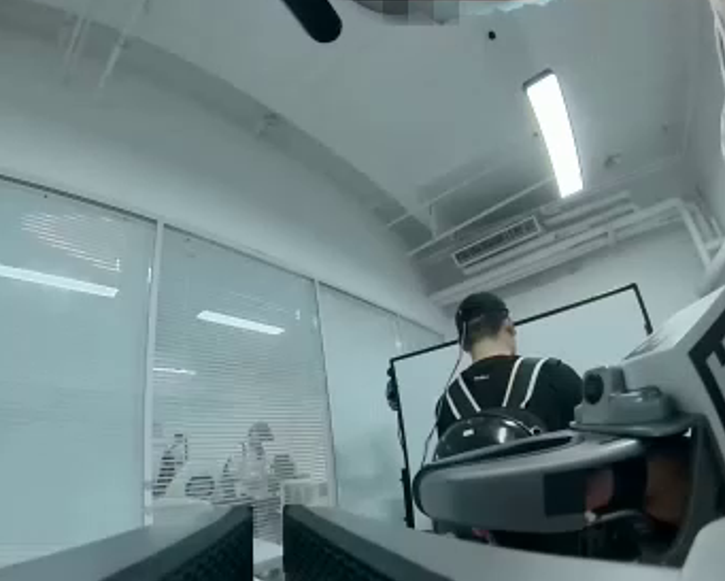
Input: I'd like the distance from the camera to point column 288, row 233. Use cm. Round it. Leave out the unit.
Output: 208
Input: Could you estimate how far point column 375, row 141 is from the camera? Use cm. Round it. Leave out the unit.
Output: 251
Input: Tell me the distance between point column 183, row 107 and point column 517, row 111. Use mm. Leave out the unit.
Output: 2363
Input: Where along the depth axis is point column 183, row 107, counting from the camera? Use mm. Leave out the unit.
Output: 1770
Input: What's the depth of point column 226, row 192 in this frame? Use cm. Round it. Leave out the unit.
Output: 177
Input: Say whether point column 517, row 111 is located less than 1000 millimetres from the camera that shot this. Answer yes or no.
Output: No.
